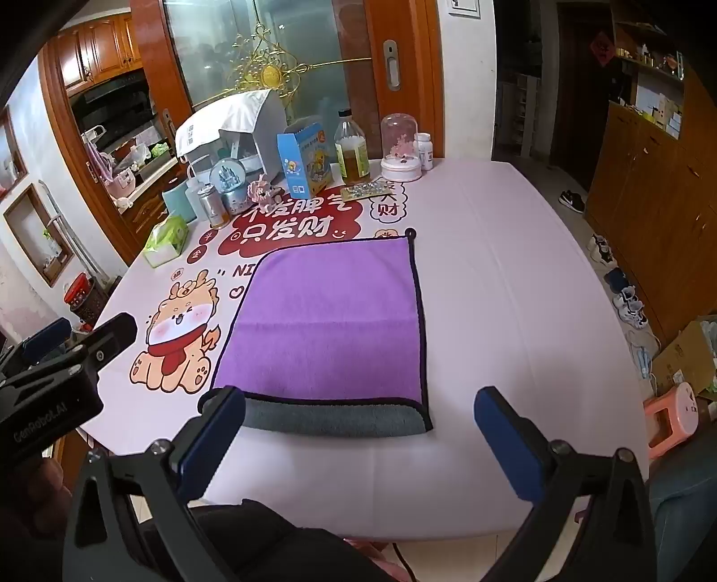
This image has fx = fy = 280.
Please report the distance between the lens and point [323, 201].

Around 619 mm

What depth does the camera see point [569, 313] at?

Around 343 mm

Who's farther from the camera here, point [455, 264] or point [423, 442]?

Point [455, 264]

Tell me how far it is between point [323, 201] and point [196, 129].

Around 447 mm

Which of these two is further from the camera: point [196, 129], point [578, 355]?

Point [196, 129]

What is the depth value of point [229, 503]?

Around 242 mm

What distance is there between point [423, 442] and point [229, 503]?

Around 248 mm

